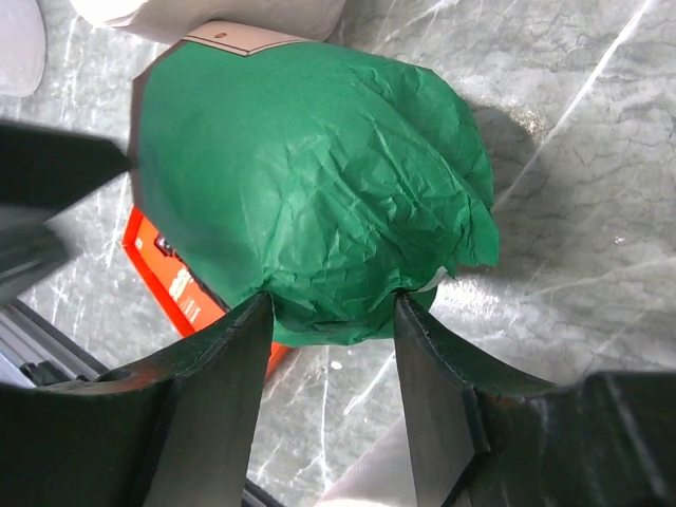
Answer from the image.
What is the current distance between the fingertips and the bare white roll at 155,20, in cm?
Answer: 14.1
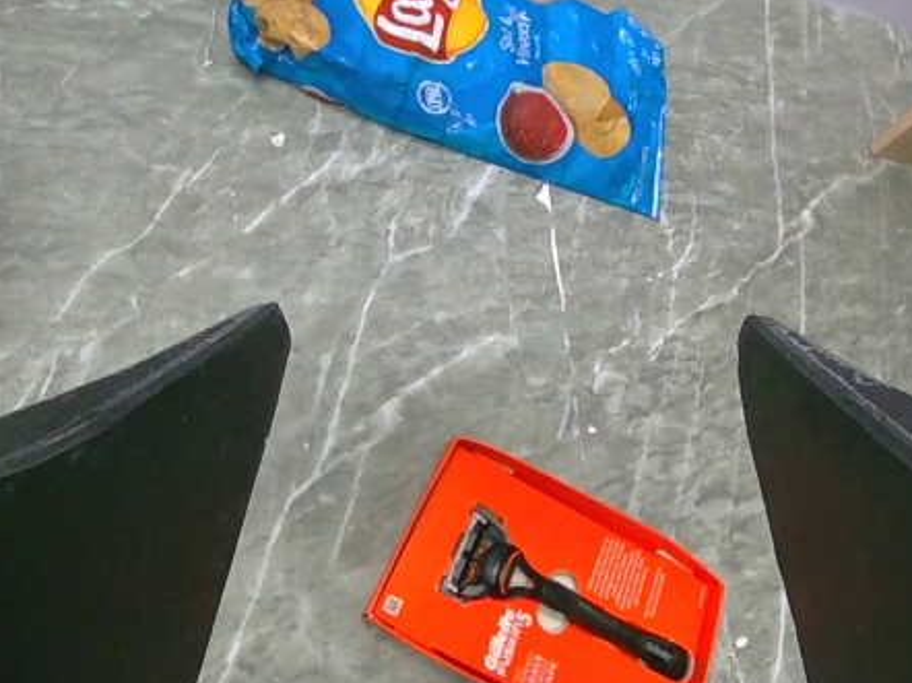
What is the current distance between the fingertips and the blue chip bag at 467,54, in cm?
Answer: 41.5
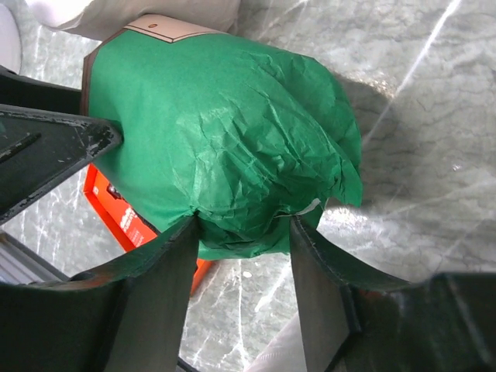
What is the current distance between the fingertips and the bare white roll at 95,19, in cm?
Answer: 13.9
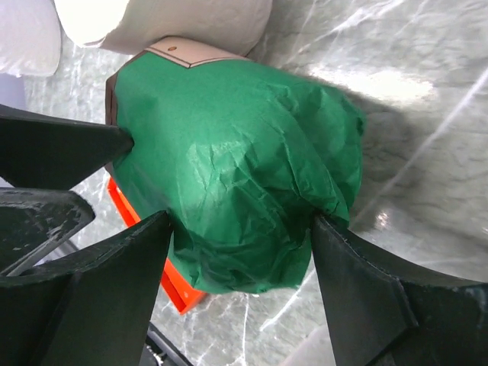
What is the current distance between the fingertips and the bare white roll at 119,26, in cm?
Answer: 11.6
